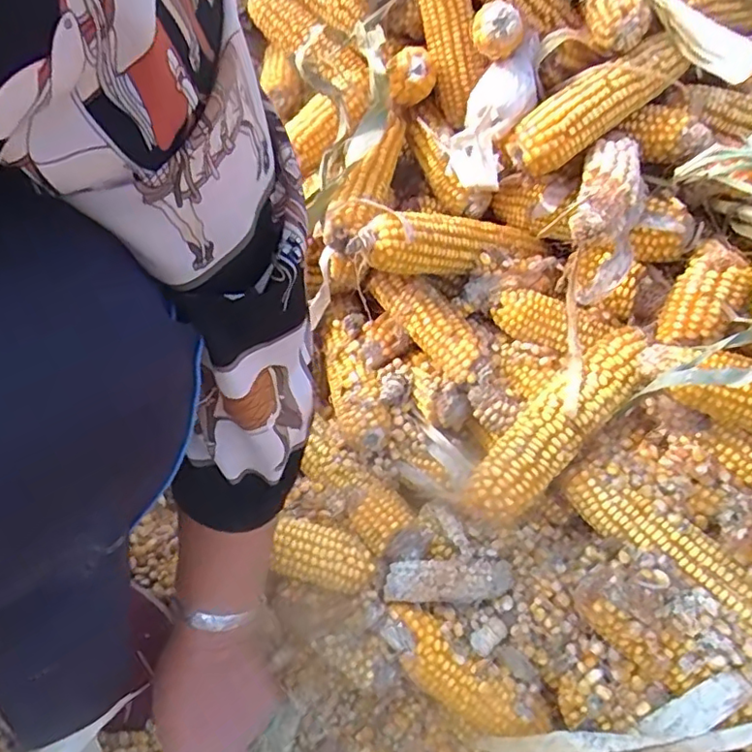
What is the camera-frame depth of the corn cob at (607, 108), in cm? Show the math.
Edge pixels: (513, 161), (673, 42)
Physical size parallel to the image plane: about 15.7 cm
Apparent size = sqrt((673 - 513)^2 + (161 - 42)^2) = 199 px
Focal length: about 590 px
Depth = focal length * physical size / apparent size = 590 * 15.7 / 199 = 46.5 cm
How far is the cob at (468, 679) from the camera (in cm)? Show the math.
Edge pixels: (388, 605), (550, 730)
Physical size parallel to the image plane: about 15.0 cm
Apparent size = sqrt((550 - 388)^2 + (730 - 605)^2) = 205 px
Depth = focal length * physical size / apparent size = 590 * 15.0 / 205 = 43.2 cm
